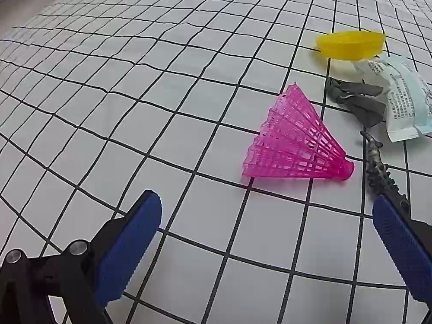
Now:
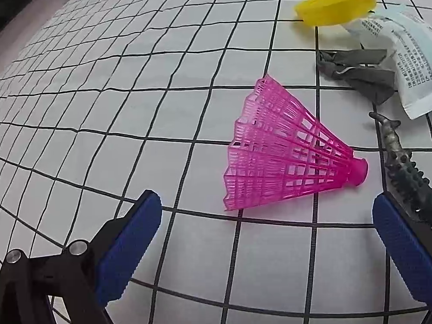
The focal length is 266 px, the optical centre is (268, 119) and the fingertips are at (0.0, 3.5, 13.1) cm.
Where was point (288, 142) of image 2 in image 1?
[303, 133]
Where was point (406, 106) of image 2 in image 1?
[389, 131]
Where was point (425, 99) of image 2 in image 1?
[405, 130]
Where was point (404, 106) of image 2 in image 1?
[388, 131]
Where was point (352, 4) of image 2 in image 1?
[362, 47]
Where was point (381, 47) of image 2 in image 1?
[379, 84]
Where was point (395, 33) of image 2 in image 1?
[393, 76]
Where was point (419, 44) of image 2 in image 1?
[409, 88]
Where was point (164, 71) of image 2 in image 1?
[198, 63]
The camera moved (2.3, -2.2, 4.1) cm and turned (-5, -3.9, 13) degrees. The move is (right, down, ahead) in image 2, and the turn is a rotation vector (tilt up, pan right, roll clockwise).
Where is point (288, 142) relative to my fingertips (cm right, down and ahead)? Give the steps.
Match in image 1: (303, 133)
Lens distortion: small
Without the rotation = (303, 133) rotated by (5, 3.9, -13) degrees = (321, 100)
Parallax in y = 100 - 142 = -42 px
Pixels from centre = 100 - 119 = -19 px
Depth = (focal length * move down - pixels from centre * move ahead) / parallax = (266 * (-2.2) - (-19) * 4.1) / (-42) = (-585.2 - (-77.9)) / (-42) = -507.3 / (-42) = 12.1 cm
Right of the camera = (x - centre x) * depth / focal length = (288 - 268) * 12.1 / 266 = 0.9 cm
Down from the camera = (y - centre y) * depth / focal length = (142 - 119) * 12.1 / 266 = 1.0 cm
Offset = (right, down, depth) - fingertips = (0.9, 1.0, 12.1) - (0.0, 3.5, 13.1) = (0.9, -2.5, -1.0) cm
Between the fingers? no
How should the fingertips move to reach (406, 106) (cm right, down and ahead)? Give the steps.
Match in image 1: (389, 131)
Lens distortion: significant, but it mostly cancels in the depth
Without the rotation = (389, 131) rotated by (5, 3.9, -13) degrees = (409, 77)
Parallax in y = 77 - 106 = -29 px
Pixels from centre = 77 - 119 = -42 px
Depth = (focal length * move down - pixels from centre * move ahead) / parallax = (266 * (-2.2) - (-42) * 4.1) / (-29) = (-585.2 - (-172.2)) / (-29) = -413 / (-29) = 14.2 cm
Right of the camera ≈ 8.2 cm
Down from the camera ≈ -0.8 cm
Offset = (right, down, depth) - fingertips = (8.2, -0.8, 14.2) - (0.0, 3.5, 13.1) = (8.2, -4.3, 1.1) cm
Between the fingers? no
